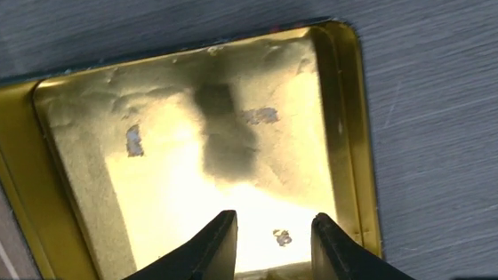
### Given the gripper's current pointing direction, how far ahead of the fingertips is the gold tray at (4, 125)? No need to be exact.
5 centimeters

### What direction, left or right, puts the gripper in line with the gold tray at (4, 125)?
left

